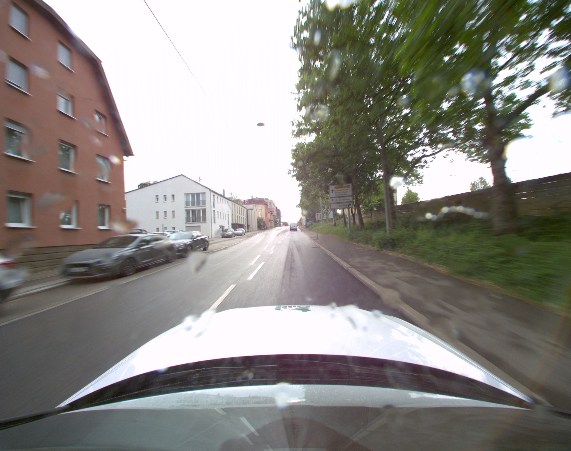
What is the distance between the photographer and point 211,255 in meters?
11.6

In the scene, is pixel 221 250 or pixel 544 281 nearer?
pixel 544 281

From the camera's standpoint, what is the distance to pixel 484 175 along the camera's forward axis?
66619 millimetres

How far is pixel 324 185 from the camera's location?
2262 centimetres

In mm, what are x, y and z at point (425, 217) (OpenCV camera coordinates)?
(9098, -469, 14247)

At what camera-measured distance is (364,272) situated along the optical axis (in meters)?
6.39

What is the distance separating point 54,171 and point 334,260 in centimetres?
1422

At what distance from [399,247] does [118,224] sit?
673 inches

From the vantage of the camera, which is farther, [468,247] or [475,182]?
[475,182]

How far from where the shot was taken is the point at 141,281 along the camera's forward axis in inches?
240

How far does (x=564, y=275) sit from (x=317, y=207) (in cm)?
4894

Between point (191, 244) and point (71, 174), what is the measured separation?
7.07m

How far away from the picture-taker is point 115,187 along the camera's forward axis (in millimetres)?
14240

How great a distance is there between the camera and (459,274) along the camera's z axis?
5.31m

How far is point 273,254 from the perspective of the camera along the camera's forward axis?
1168 centimetres

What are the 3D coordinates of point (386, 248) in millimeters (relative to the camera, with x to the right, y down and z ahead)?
(4752, 1152, 10462)

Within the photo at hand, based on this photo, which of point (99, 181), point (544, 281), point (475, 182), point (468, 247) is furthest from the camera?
point (475, 182)

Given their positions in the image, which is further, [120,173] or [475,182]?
[475,182]

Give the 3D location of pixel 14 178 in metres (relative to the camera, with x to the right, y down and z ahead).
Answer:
(-11.55, -1.89, 8.99)

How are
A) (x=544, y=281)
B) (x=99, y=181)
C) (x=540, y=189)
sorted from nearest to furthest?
(x=544, y=281)
(x=540, y=189)
(x=99, y=181)

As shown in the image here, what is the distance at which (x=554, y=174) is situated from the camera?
26.4 feet

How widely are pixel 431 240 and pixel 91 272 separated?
466 inches

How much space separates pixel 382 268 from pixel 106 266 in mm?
8705
